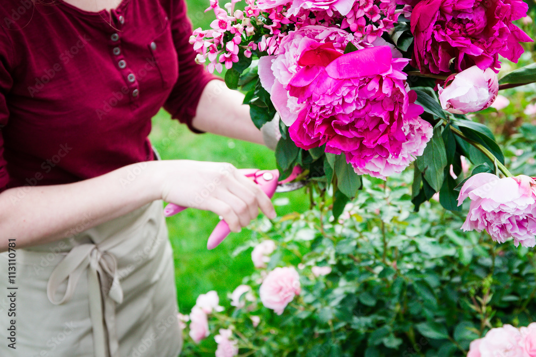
Query: I'd like to know the width of the green leaf at 433,160. No need to be exact.
Result: Roughly 4cm
Query: Is the magenta peony at 358,108 small enough across to fit a 10cm opening?
Result: No
Query: Report the depth value at the magenta peony at 358,108. No need to be exact.
Result: Roughly 56cm
